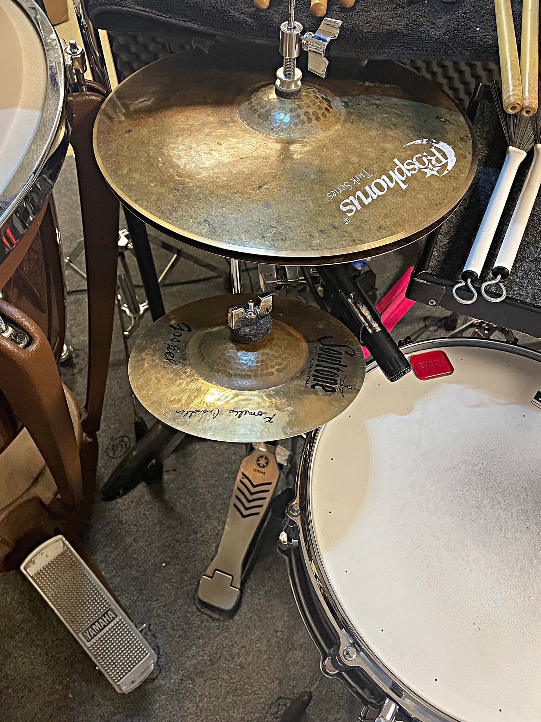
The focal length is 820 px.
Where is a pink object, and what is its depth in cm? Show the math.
Position in the image: (394, 305)
Endpoints: (367, 357), (412, 266)
Size in pixels = √((412 - 367)² + (357 - 266)²) = 102 px
True size ≈ 12.0 cm
Depth = focal length × true size / size in pixels = 820 × 12.0 / 102 = 96.5 cm
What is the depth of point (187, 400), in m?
0.66
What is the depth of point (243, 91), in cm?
66.7
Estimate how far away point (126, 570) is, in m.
0.86
